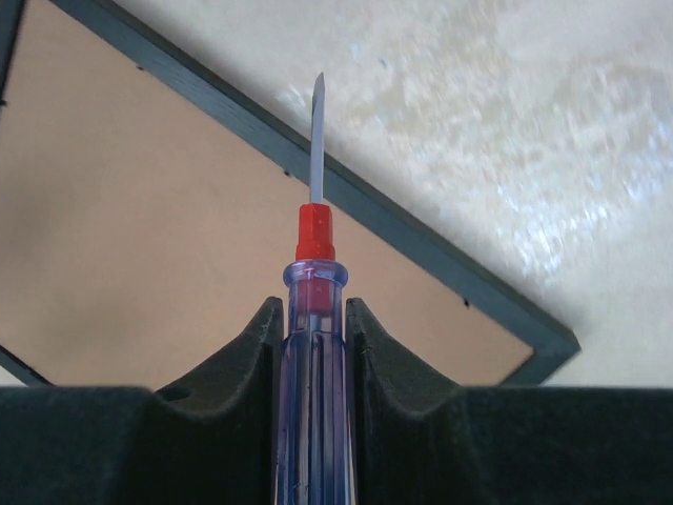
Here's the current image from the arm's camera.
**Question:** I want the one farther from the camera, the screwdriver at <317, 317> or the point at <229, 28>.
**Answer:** The point at <229, 28>, it's more distant.

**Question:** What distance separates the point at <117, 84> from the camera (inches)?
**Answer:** It's 12.3 in away.

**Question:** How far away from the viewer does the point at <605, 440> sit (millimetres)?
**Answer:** It's 33 mm away.

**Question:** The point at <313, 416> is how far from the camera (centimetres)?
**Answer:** Close to 11.5 cm.

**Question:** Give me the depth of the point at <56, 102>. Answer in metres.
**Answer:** 0.325 m.

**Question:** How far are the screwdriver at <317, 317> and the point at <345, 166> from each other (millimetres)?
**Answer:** About 188 mm apart.

